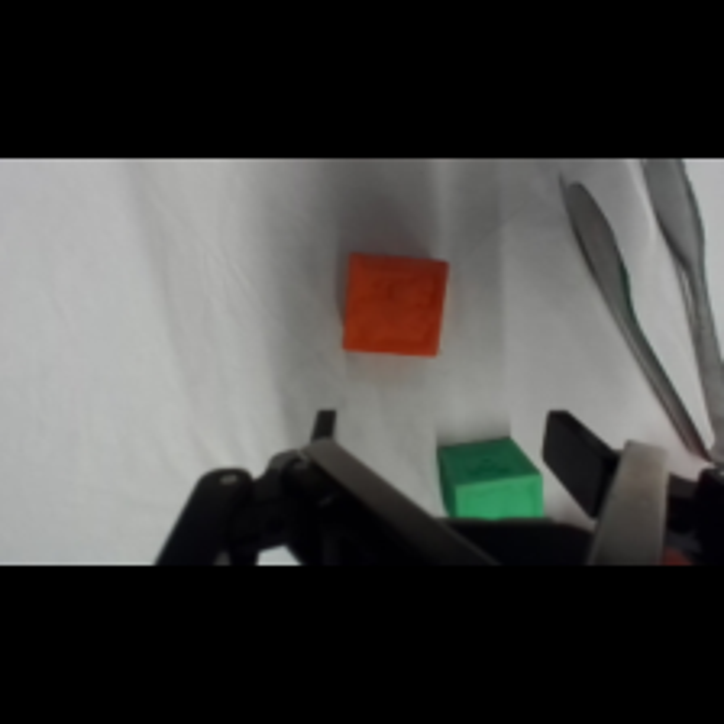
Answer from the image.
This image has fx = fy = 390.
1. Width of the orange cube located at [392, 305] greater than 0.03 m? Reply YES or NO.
YES
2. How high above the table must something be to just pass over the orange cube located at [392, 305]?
0.049 m
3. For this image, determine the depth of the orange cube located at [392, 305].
0.222 m
